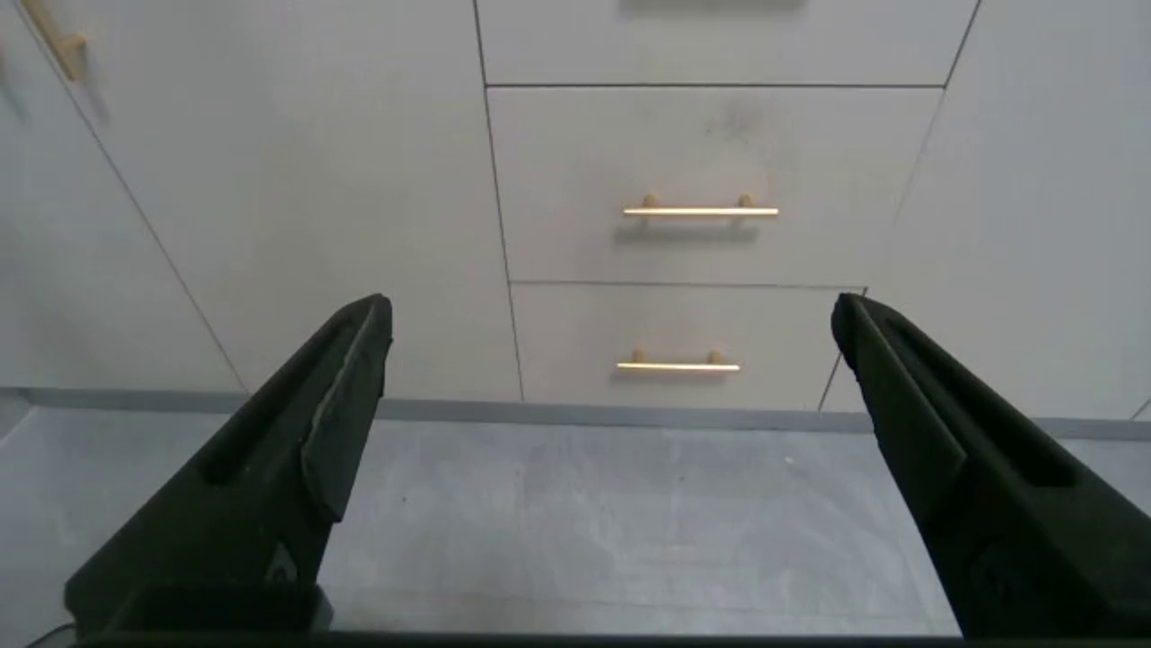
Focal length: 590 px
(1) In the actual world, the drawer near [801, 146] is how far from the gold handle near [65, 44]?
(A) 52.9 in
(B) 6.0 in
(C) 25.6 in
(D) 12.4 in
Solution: (C)
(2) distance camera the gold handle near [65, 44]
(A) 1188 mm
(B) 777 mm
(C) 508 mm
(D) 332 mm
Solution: (C)
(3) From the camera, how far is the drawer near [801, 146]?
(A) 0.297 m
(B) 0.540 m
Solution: (B)
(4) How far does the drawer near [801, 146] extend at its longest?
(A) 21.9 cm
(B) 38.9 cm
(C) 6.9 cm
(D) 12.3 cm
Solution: (B)
